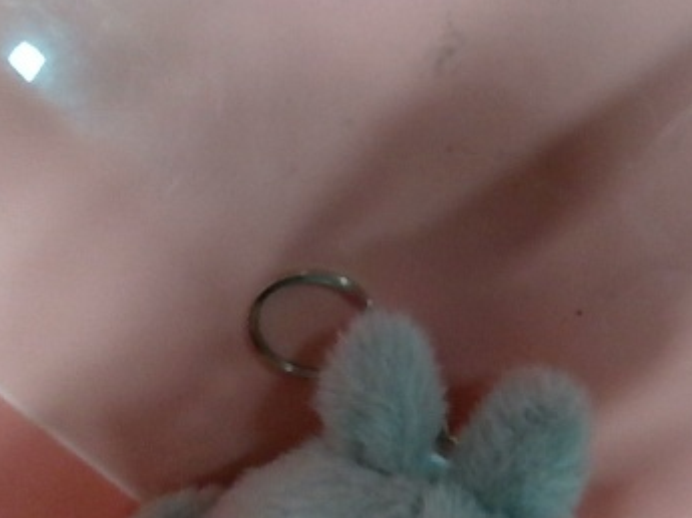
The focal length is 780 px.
Euclidean distance the surface at [9, 215] to the surface at [378, 179]:
7 cm.
Distance (the surface at [452, 13], the surface at [75, 468]):
12 cm.
sensor-to-surface at [75, 468] distance:
17 cm.
additional distance the surface at [404, 239] beyond the surface at [452, 13]:
2 cm.
depth of the surface at [378, 179]:
14 cm.
measured distance the surface at [191, 91] to the surface at [404, 239]:
4 cm.
depth reading for the surface at [9, 215]:
15 cm.
the surface at [191, 91] distance from viewpoint:
13 cm.
